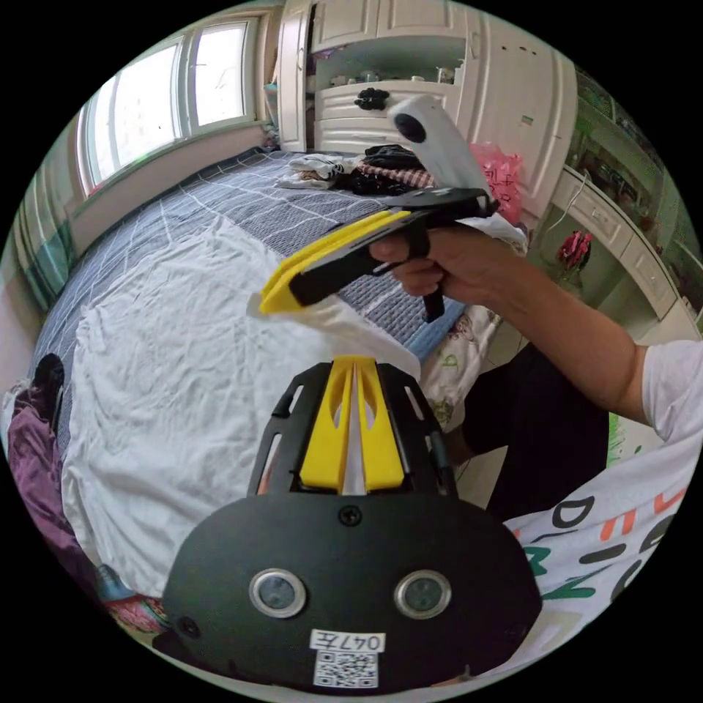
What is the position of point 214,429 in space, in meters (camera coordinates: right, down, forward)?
(-0.171, 0.087, 0.205)

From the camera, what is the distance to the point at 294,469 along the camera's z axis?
6.3 centimetres

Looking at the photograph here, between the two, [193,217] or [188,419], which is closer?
[188,419]

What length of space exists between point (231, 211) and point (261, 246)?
14.97 inches

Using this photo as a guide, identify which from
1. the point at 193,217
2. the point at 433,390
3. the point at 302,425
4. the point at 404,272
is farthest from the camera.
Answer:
the point at 193,217

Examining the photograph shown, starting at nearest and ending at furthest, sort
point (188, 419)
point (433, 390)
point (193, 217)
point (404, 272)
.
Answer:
point (404, 272) < point (188, 419) < point (433, 390) < point (193, 217)

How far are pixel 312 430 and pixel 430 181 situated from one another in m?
0.96

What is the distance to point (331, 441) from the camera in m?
0.07

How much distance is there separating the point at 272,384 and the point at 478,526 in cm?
25.1

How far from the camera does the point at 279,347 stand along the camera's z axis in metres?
0.28

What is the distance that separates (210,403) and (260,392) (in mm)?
71

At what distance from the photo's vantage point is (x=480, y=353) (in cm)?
33.8

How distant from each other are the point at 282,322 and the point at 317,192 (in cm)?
68.2

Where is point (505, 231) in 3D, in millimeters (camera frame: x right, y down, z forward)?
(480, -402, 483)

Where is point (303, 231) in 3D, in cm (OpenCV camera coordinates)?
(-13.9, -33.0, 47.6)

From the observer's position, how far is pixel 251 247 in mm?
435

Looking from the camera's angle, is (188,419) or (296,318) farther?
(296,318)

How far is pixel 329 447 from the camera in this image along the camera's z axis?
7.2 centimetres

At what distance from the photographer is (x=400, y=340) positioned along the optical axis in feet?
1.01

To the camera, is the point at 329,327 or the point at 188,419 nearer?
the point at 188,419

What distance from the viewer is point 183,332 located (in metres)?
0.28

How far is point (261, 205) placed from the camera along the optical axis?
1.921ft

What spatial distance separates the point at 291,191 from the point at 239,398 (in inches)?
33.02
